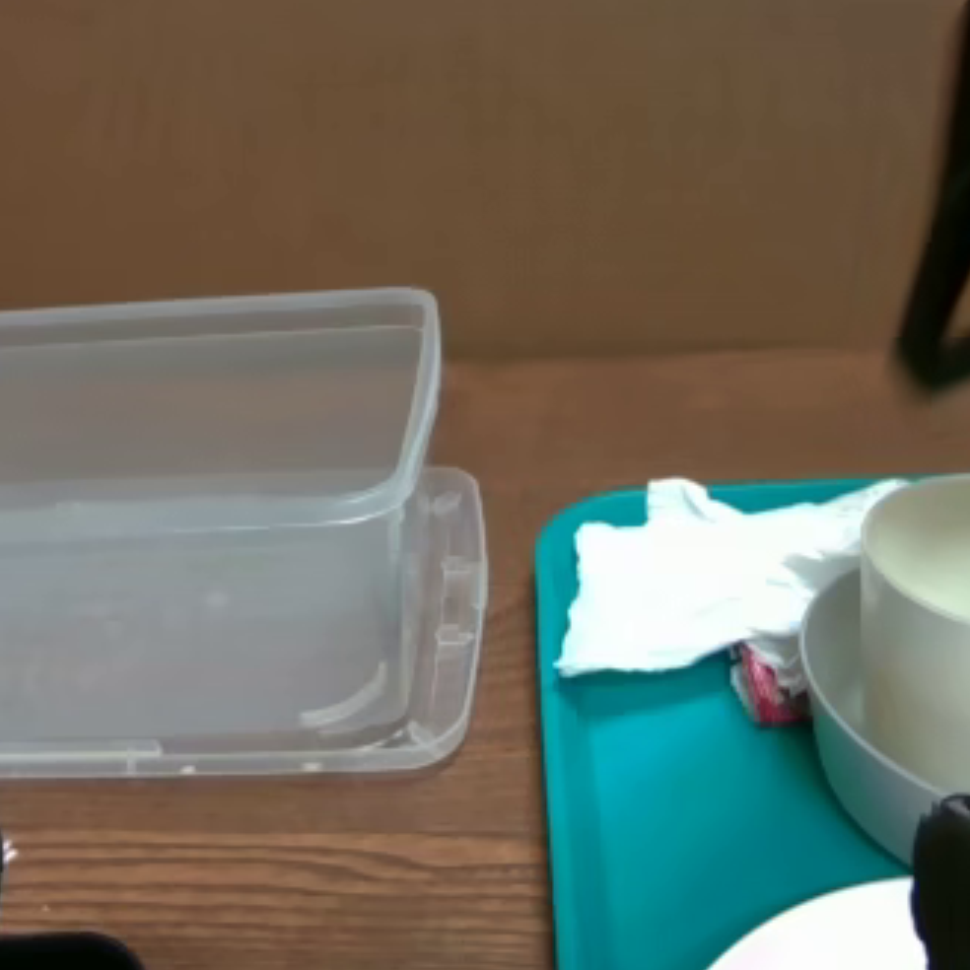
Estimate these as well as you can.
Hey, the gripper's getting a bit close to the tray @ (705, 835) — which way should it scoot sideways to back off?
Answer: left
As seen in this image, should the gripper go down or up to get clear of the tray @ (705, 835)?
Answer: up
